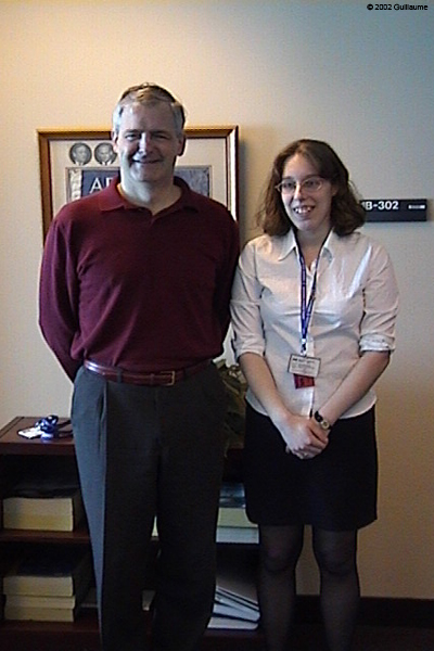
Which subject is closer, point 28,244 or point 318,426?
point 318,426

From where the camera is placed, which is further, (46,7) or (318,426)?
(46,7)

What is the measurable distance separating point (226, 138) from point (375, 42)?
0.55m

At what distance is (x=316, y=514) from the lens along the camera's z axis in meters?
1.85

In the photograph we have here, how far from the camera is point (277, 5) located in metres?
2.29

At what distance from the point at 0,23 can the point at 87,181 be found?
570 millimetres

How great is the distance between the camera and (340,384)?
1.81 m

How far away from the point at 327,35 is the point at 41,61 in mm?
912

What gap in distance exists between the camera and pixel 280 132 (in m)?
2.34

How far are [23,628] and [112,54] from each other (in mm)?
1802

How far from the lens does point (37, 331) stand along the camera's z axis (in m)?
2.47

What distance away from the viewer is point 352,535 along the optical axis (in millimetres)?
1870

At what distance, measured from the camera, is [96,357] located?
1.72m

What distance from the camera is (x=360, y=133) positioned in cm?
233

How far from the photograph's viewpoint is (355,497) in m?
1.83

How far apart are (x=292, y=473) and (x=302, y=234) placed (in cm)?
61

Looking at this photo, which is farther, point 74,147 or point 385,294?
point 74,147

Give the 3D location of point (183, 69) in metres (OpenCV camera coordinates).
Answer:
(-0.11, -0.81, 2.33)

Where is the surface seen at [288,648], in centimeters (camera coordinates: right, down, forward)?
(21, 94, 213)

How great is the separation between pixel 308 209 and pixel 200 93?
0.76 m

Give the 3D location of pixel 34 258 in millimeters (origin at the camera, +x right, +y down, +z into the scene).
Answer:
(-608, -222, 2438)
